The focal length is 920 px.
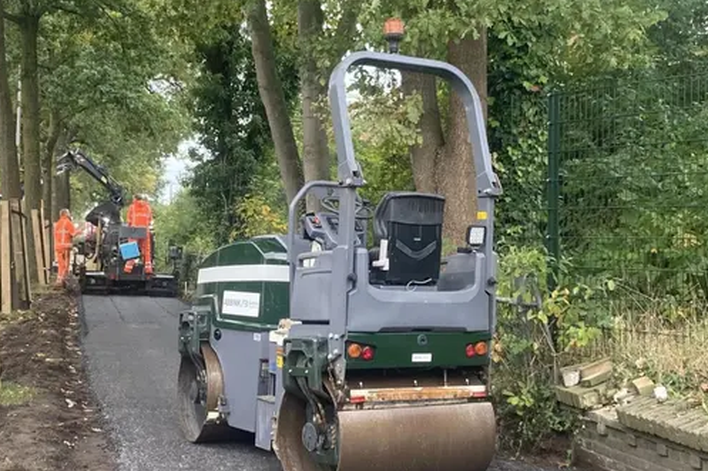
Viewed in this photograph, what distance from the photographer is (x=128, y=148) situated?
37864 mm

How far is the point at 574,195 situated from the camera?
8142 mm

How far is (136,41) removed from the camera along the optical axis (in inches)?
878

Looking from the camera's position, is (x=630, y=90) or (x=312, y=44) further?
(x=312, y=44)

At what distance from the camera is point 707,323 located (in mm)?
6646

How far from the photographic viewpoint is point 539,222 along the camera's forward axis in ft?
28.6

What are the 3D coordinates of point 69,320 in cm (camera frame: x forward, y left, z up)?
(1514, 472, -142)

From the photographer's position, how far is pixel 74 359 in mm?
11259

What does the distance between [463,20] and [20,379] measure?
5566mm

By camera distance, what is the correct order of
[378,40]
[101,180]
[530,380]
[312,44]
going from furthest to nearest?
[101,180]
[312,44]
[378,40]
[530,380]

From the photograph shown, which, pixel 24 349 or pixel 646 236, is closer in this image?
pixel 646 236

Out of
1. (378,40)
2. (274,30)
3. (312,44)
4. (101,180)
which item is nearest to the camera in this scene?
(378,40)

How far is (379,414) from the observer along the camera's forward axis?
18.0 feet

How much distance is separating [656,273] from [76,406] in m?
5.21

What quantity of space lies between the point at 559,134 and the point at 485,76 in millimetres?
1148

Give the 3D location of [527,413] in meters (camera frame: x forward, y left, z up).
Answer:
(6.90, -1.29, -1.32)

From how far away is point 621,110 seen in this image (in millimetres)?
7747

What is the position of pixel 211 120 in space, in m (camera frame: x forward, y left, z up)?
(22.18, 3.44, 2.79)

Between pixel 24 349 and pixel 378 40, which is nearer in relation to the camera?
pixel 378 40

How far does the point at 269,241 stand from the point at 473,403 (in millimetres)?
2030

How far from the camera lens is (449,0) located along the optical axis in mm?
8753

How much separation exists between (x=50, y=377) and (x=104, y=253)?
13.4 m

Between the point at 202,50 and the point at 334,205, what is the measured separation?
51.4 feet
